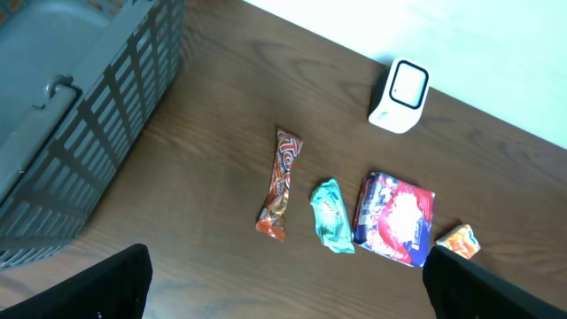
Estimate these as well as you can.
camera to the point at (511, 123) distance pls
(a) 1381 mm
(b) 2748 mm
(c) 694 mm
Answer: (c)
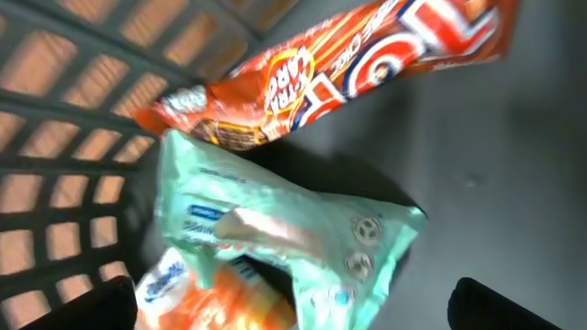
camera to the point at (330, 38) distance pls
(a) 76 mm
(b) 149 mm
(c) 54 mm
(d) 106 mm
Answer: (b)
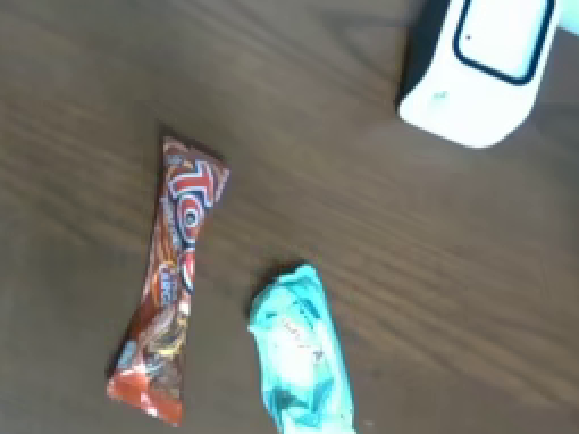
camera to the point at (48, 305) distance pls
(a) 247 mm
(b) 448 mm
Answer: (b)
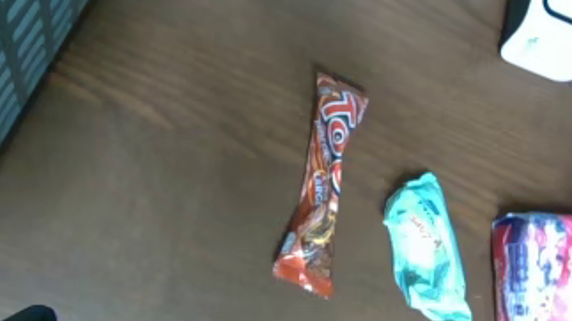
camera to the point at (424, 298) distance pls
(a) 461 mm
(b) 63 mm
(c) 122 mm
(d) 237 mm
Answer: (a)
